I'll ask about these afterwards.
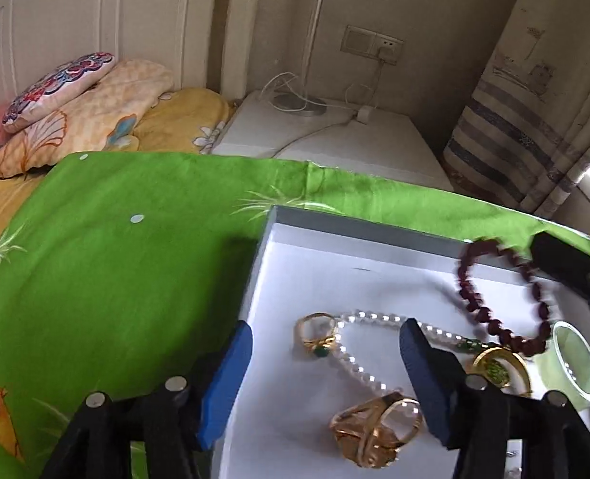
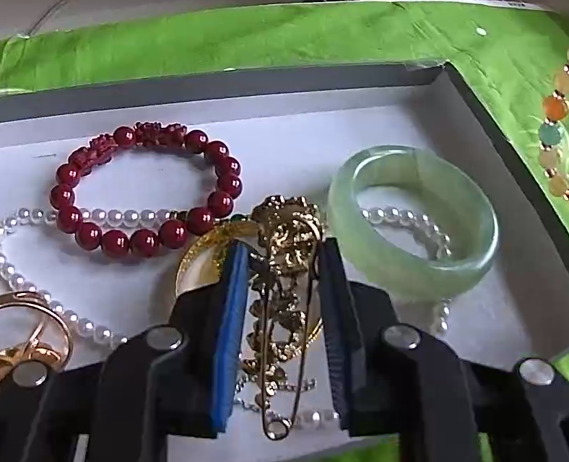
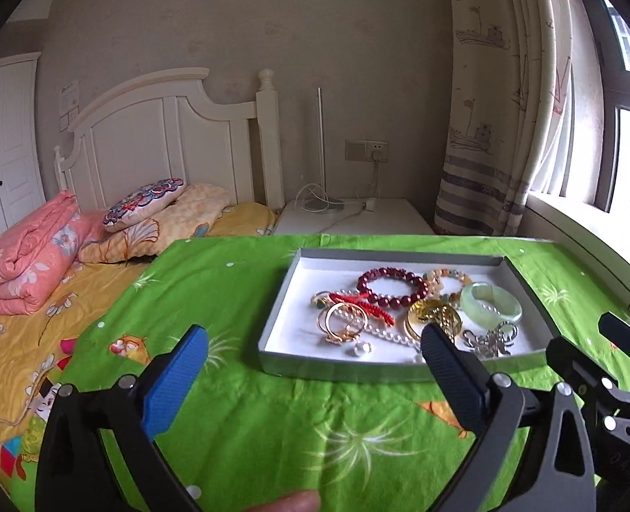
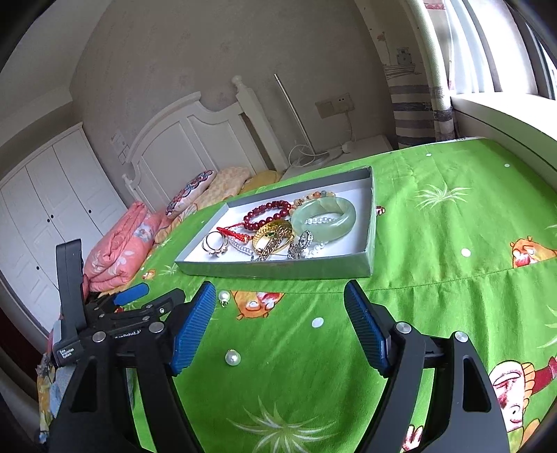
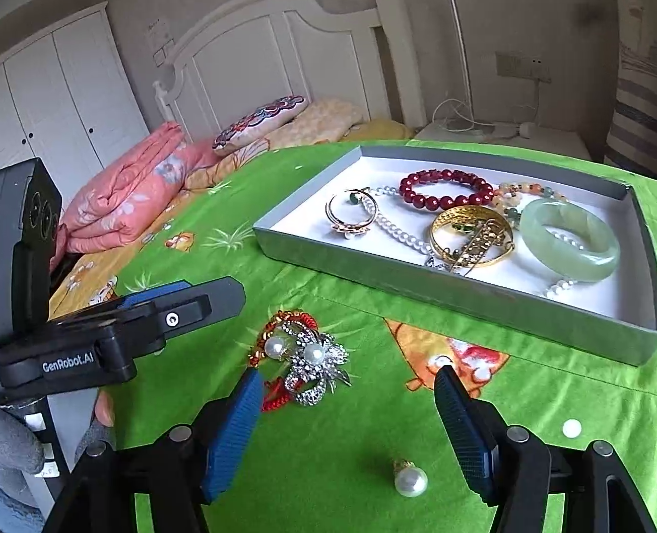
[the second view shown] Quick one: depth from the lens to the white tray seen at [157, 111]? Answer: Approximately 8.2 inches.
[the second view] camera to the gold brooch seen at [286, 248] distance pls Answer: 5.3 inches or so.
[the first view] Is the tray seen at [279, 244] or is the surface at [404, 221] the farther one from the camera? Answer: The surface at [404, 221] is the farther one.
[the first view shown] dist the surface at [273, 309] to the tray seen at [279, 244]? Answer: Just about 1.8 inches.
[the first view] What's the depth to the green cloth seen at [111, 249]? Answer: Approximately 6.9 inches.
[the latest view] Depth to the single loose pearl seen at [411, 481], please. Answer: Roughly 3.9 inches.
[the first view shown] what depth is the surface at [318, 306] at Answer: Depth: 6.6 inches.
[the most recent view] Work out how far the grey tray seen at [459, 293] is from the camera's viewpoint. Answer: Estimated at 6.2 inches.
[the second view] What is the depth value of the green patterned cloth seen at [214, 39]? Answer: Roughly 10.5 inches.
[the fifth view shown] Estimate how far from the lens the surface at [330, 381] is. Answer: Roughly 6.1 inches.
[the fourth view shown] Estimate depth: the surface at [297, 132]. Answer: I'd say 40.7 inches.
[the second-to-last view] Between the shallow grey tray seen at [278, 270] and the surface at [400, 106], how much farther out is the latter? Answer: About 13.2 inches.
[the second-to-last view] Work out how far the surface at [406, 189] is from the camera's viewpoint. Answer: Maybe 9.7 inches.
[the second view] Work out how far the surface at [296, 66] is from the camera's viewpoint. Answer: Looks like 8.4 inches.
